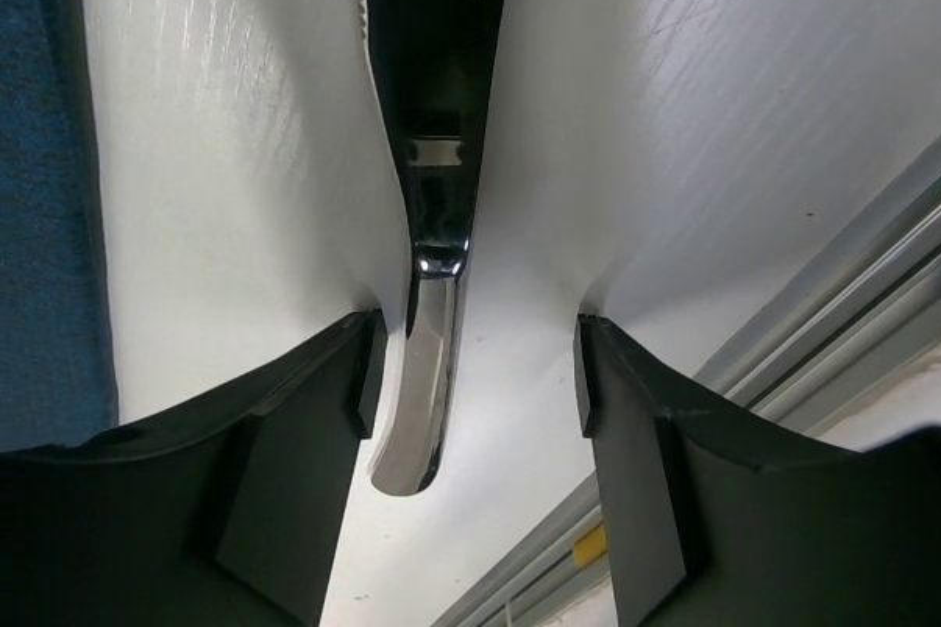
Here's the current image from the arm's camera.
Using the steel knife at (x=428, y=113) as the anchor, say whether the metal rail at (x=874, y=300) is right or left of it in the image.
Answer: Right
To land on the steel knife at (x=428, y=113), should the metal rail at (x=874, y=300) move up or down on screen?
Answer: Up
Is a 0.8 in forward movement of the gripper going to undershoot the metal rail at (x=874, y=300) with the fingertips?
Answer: Nope
